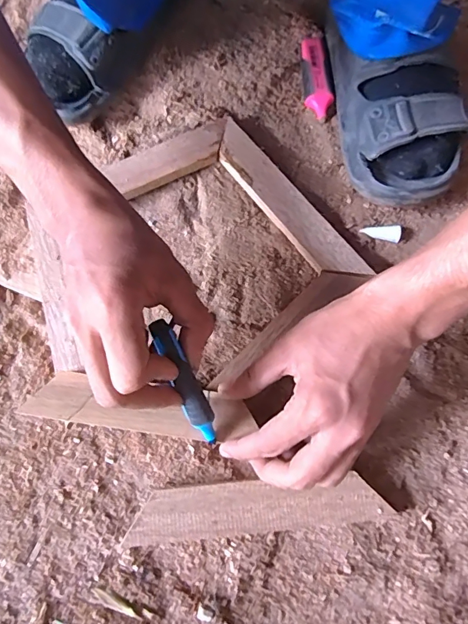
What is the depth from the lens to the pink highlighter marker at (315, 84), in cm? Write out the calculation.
Opposite edges: (314, 36), (320, 121)
Real size across the line of sight: about 8.7 cm
Size in pixels = sqrt((320 - 314)^2 + (121 - 36)^2) = 85 px
Focal length: about 440 px
Depth = focal length * real size / size in pixels = 440 * 8.7 / 85 = 45.0 cm
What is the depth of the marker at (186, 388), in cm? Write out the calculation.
Opposite edges: (156, 320), (213, 444)
Real size across the line of sight: about 9.1 cm
Size in pixels = sqrt((213 - 156)^2 + (444 - 320)^2) = 136 px
Depth = focal length * real size / size in pixels = 440 * 9.1 / 136 = 29.4 cm
